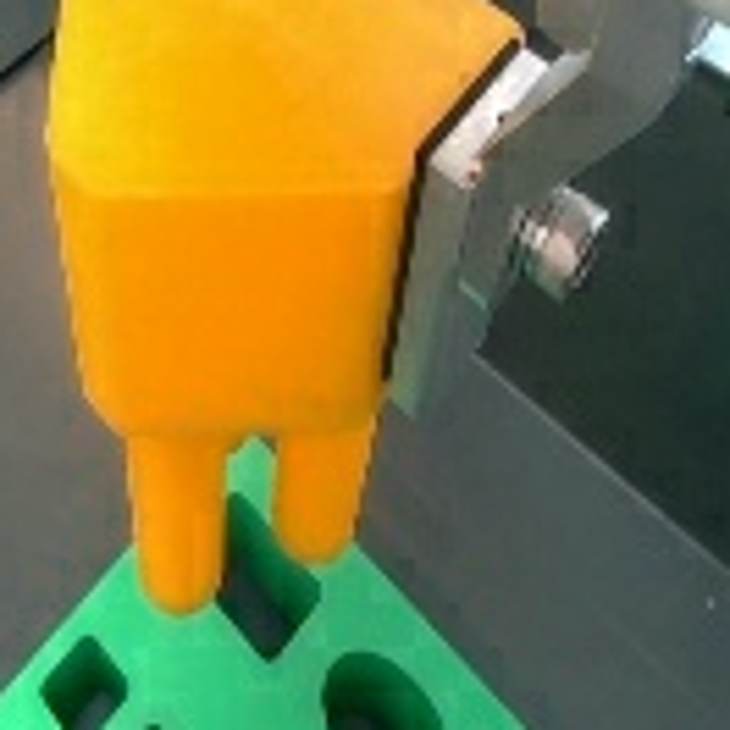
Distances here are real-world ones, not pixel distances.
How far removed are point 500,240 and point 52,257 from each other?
1.372 feet

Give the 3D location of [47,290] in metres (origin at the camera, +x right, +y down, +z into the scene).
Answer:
(-0.181, -0.032, 0.472)

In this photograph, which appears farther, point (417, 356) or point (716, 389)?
point (716, 389)

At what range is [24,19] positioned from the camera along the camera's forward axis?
556mm

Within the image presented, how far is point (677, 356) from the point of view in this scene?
415mm

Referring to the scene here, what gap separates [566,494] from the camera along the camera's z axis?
17.99 inches

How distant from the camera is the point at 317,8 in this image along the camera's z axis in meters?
0.122

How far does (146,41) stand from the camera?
116 millimetres

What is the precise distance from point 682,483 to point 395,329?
354 millimetres

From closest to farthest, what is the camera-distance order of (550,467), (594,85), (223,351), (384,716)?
(594,85)
(223,351)
(384,716)
(550,467)

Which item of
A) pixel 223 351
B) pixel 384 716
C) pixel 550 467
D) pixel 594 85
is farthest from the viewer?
pixel 550 467

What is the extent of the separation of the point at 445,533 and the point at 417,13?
13.00 inches

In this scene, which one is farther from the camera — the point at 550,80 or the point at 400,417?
the point at 400,417

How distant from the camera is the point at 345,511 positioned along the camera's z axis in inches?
6.81

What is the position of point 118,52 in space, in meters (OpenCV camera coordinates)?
(-0.033, -0.032, 0.114)

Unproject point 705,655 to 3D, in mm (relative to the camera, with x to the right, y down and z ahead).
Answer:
(156, 102, 430)

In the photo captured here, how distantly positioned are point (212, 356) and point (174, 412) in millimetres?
12

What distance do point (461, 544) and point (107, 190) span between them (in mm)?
352

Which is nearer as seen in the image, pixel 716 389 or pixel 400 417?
pixel 716 389

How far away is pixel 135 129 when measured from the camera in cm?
10.7

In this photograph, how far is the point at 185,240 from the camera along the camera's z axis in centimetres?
10.8

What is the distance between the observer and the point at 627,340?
0.428 m
